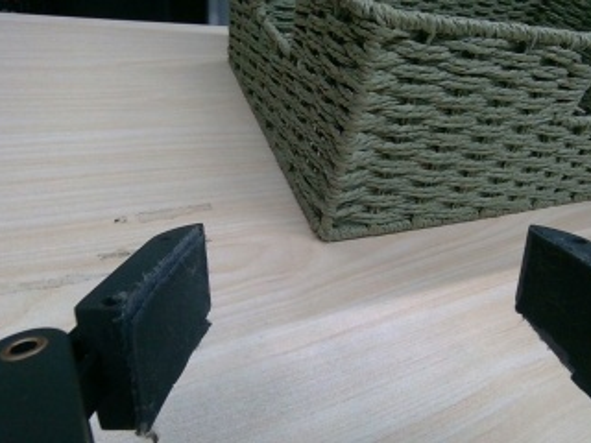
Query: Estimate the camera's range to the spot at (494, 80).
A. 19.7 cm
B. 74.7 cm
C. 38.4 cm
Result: A.
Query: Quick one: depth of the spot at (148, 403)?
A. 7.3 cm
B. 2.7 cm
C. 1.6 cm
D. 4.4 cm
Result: A.
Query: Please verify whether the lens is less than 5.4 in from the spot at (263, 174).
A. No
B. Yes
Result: A.
